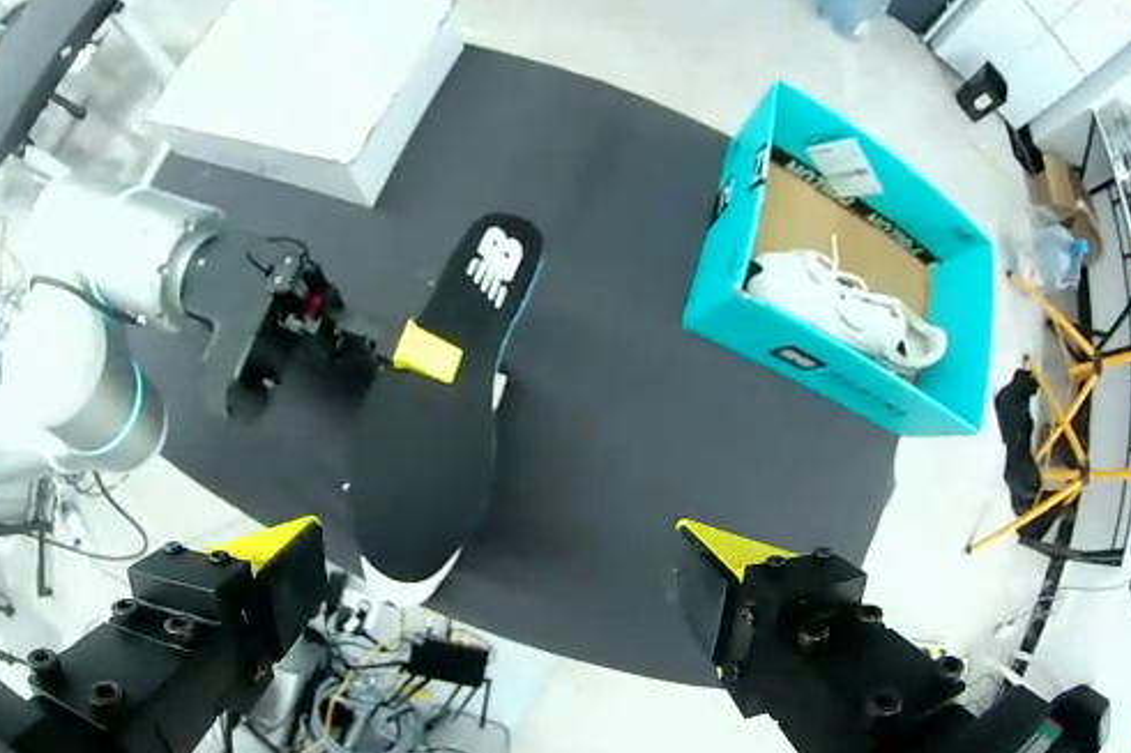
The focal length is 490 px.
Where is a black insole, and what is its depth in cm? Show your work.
Pixel: (422, 447)
Endpoints: (377, 380), (492, 405)
Apparent size = √((492 - 377)² + (405 - 380)²) = 118 px
Actual size ≈ 7.2 cm
Distance from the camera = focal length × actual size / apparent size = 490 × 7.2 / 118 = 29.9 cm
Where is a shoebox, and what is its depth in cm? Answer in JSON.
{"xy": [807, 183], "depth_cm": 56.1}
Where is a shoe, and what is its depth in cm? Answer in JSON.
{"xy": [802, 284], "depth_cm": 46.7}
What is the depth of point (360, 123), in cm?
48.3
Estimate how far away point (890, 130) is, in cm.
143.3
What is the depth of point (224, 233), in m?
0.287
